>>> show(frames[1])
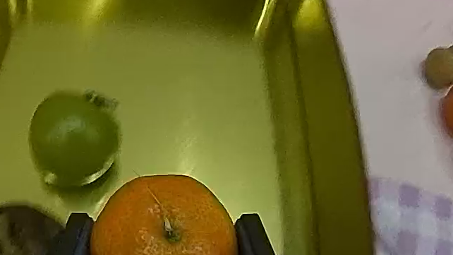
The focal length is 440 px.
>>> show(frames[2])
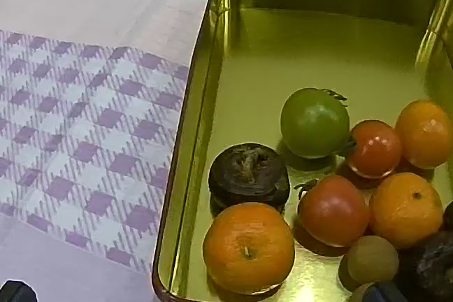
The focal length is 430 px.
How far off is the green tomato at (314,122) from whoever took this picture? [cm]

21.3 cm

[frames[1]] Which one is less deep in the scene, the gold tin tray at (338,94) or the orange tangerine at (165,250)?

the orange tangerine

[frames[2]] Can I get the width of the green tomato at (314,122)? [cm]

3.7 cm

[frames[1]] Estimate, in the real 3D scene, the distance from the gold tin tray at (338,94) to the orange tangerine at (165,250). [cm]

11.0 cm

